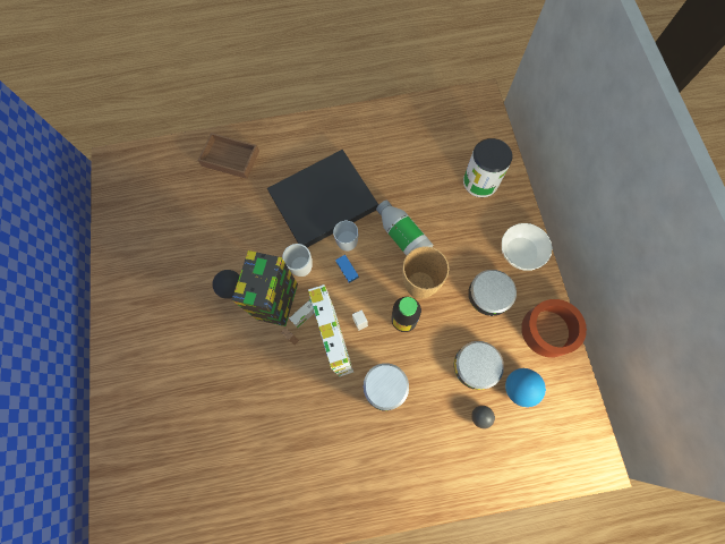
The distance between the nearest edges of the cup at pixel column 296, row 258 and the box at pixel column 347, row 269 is 5 cm.
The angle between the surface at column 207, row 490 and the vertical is 90°.
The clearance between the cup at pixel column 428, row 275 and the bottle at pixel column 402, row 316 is 1 cm.
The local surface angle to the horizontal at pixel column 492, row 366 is 0°.
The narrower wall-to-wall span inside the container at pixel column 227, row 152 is 6 cm.
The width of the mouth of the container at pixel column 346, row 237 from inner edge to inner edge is 5 cm.
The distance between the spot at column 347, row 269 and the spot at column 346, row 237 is 7 cm.
